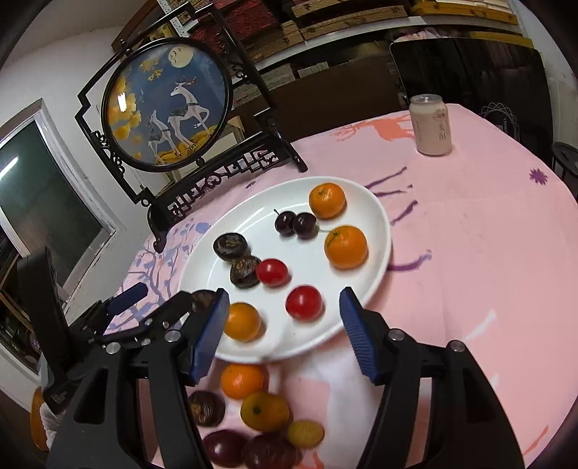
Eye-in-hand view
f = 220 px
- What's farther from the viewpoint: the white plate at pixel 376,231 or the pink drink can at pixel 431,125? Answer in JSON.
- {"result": "pink drink can"}
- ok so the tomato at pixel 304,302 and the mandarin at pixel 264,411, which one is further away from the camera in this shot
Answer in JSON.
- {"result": "tomato"}
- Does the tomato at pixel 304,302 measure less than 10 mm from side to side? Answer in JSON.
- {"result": false}
